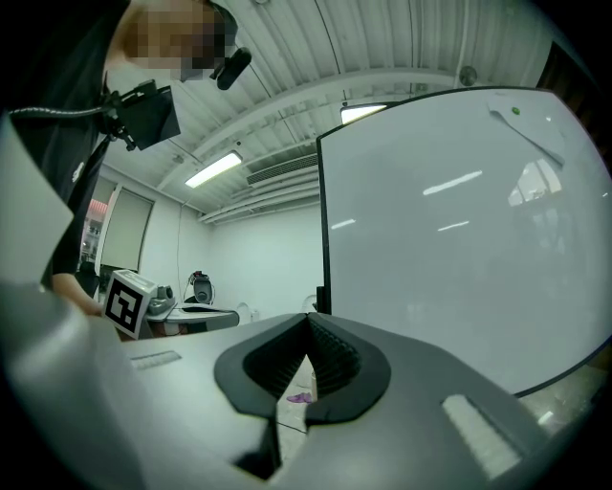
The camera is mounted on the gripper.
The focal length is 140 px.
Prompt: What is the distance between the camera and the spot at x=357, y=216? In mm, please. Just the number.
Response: 366

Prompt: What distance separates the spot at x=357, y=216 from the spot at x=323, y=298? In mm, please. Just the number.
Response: 233

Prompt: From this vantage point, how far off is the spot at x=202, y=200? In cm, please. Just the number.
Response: 275.5

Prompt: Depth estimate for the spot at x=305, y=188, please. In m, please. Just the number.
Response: 2.062

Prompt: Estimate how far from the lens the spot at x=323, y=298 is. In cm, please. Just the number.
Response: 37.0

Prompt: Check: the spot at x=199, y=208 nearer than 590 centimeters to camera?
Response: Yes.

